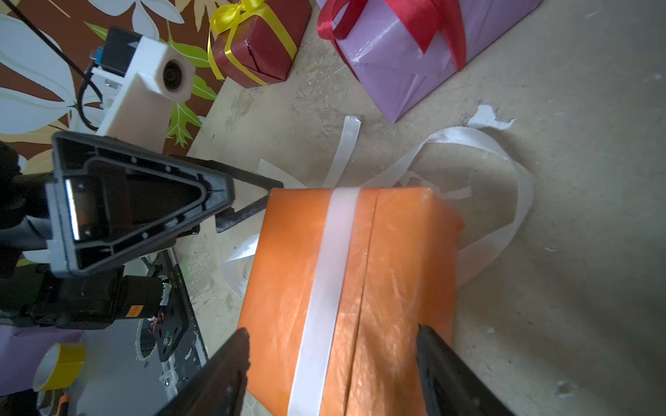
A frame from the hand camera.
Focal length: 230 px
[INFO] the orange box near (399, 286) z-depth (inches): 4
[INFO] the small orange sticker offset from the gripper tips along pointing direction (inches): 8
[INFO] the small orange sticker lateral offset from jaws (inches): 12 to the left
[INFO] the orange box horizontal side vs hand: right
